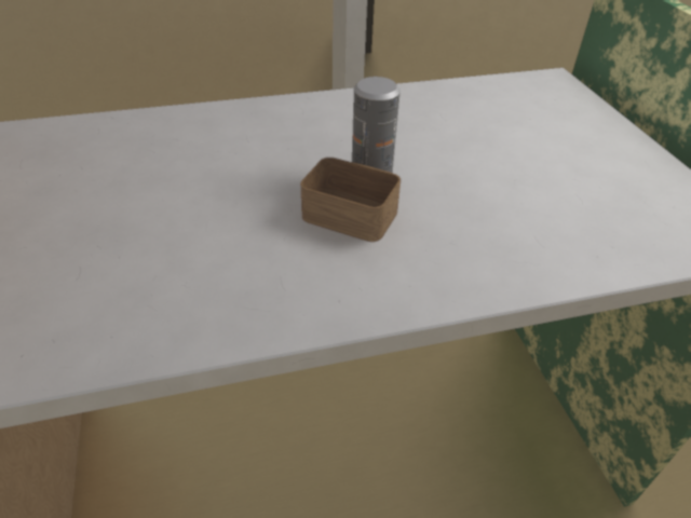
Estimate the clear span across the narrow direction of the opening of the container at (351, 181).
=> 0.069 m
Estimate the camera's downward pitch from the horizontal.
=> 43 degrees
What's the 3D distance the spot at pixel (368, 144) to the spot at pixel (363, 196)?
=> 0.070 m
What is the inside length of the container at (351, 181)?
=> 0.099 m
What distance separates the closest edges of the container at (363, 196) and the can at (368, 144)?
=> 0.008 m
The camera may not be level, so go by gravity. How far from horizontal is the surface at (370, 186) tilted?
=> 90 degrees
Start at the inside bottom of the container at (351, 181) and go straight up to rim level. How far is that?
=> 0.046 m
